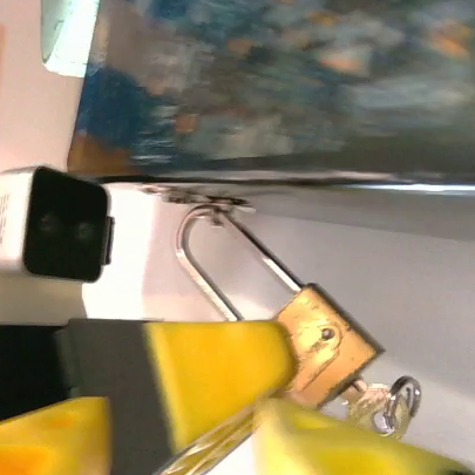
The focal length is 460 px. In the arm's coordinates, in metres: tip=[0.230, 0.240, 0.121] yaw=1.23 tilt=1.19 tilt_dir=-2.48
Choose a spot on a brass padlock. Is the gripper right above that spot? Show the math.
Brass padlock: pixel (330, 337)
Going straight down, the gripper lands at: (379, 394)
Offset right in the picture ≈ -0.007 m
Offset up in the picture ≈ 0.014 m
Picture right, in the arm's axes = (cos(yaw), sin(yaw)) = (cos(1.23), sin(1.23)) = (0.334, 0.942)
Picture up, in the arm's axes = (-sin(yaw), cos(yaw)) = (-0.942, 0.334)
Move = offset right × picture right + offset up × picture up = -0.007 × (0.334, 0.942) + 0.014 × (-0.942, 0.334) = (-0.016, -0.002) m
New position = tip + move = (0.230, 0.240) + (-0.016, -0.002) = (0.214, 0.238) m
Length of the move = √((-0.016)² + (-0.002)²) = 0.016 m
Lined up (within 0.02 m)? 0.016 < 0.02, so yes
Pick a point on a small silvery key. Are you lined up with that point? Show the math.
Small silvery key: pixel (366, 394)
Going straight down, the gripper lands at: (379, 394)
Offset right in the picture ≈ -0.003 m
Offset up in the picture ≈ -0.001 m
Picture right, in the arm's axes = (cos(yaw), sin(yaw)) = (cos(1.23), sin(1.23)) = (0.334, 0.942)
Picture up, in the arm's axes = (-sin(yaw), cos(yaw)) = (-0.942, 0.334)
Move = offset right × picture right + offset up × picture up = -0.003 × (0.334, 0.942) + (-0.001) × (-0.942, 0.334) = (0.000, -0.003) m
New position = tip + move = (0.230, 0.240) + (0.000, -0.003) = (0.230, 0.237) m
Length of the move = √(0.000² + (-0.003)²) = 0.003 m
Lined up (within 0.02 m)? 0.003 < 0.02, so yes
